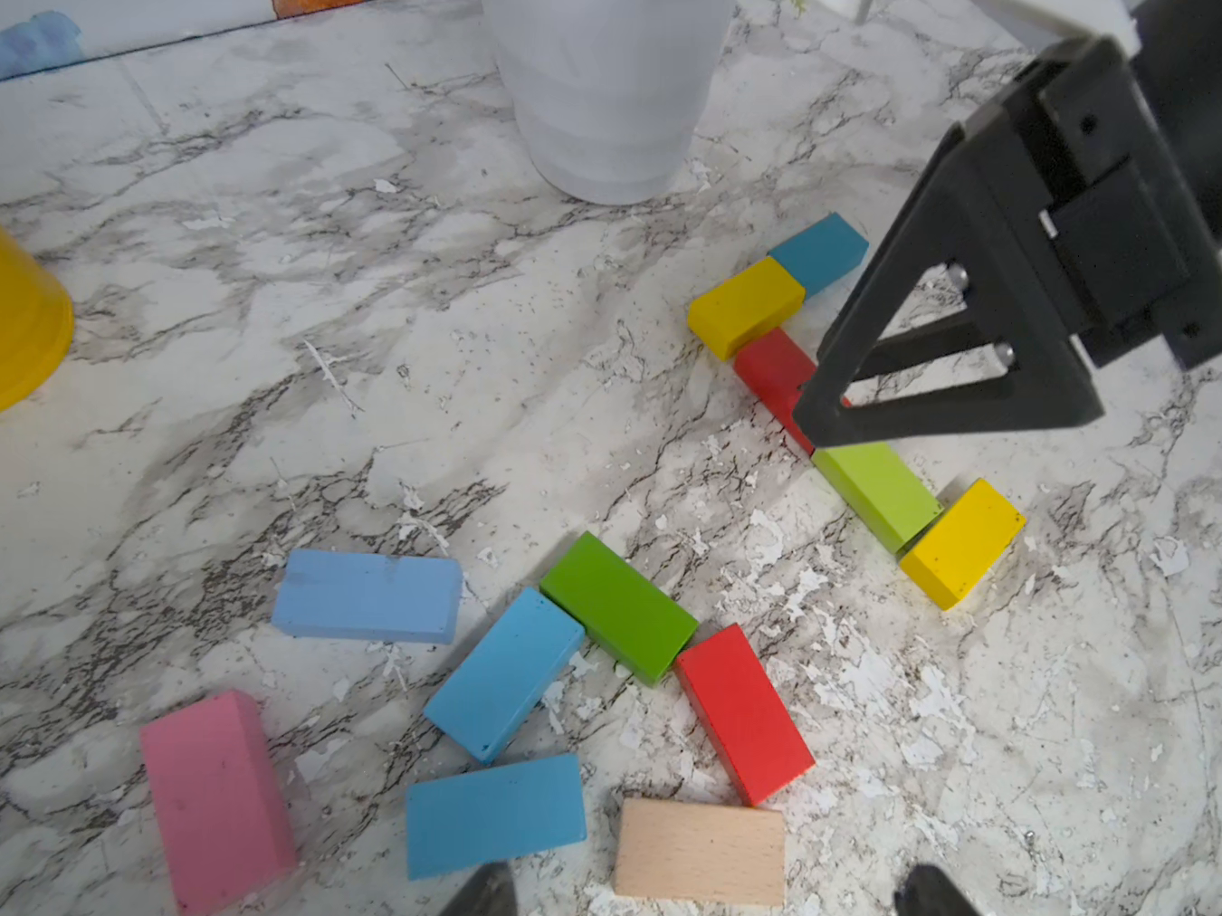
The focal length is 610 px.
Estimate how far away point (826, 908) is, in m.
0.226
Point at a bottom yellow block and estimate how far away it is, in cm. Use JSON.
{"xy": [951, 557], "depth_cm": 28.0}
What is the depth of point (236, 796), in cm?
19.7
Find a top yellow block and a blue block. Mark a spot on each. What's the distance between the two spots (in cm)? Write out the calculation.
Top yellow block: pixel (739, 311), depth ≈ 31.6 cm
Blue block: pixel (499, 813), depth ≈ 20.9 cm
Gap across the image ≈ 21.8 cm
Depth gap = 31.6 − 20.9 = 10.7 cm
Total distance = √(gap across the image² + depth gap²) = √(21.8² + 10.7²) = 24.3 cm
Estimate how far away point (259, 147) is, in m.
0.323
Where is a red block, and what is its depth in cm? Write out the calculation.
Pixel: (739, 707)
Opposite edges: (709, 734), (778, 696)
Apparent size = √((778 − 709)² + (734 − 696)²) = 79 px
Real size ≈ 3.1 cm
Distance = focal length × real size ÷ apparent size = 610 × 3.1 ÷ 79 = 23.9 cm
